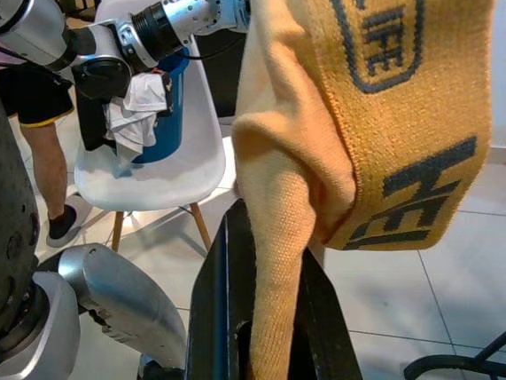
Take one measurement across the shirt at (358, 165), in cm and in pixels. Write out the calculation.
Actual size ≈ 5.1 cm
Opposite edges: (236, 157), (477, 173)
Size in pixels = √((477 − 236)² + (173 − 157)²) = 242 px
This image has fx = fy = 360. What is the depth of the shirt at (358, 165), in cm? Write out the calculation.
Depth = focal length × actual size ÷ size in pixels = 360 × 5.1 ÷ 242 = 7.6 cm
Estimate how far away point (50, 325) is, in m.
0.303
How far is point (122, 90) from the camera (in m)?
0.400
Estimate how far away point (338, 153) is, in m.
0.067
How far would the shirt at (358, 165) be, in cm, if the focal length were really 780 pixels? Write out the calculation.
Depth = focal length × actual size ÷ size in pixels = 780 × 5.1 ÷ 242 = 16.4 cm
